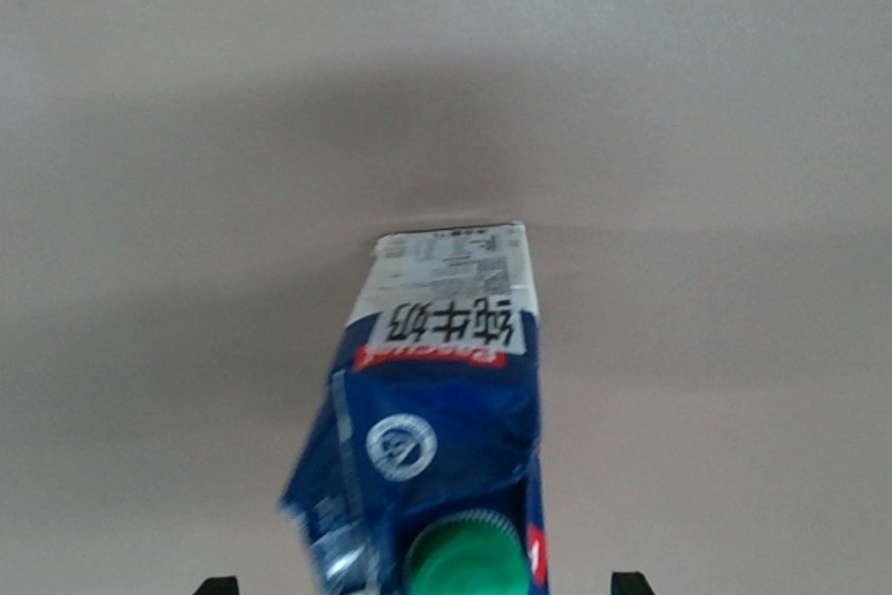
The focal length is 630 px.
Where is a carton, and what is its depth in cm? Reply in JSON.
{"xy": [435, 482], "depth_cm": 16.2}
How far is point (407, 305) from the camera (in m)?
0.229
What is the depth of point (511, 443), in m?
0.166
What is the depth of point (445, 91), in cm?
29.3
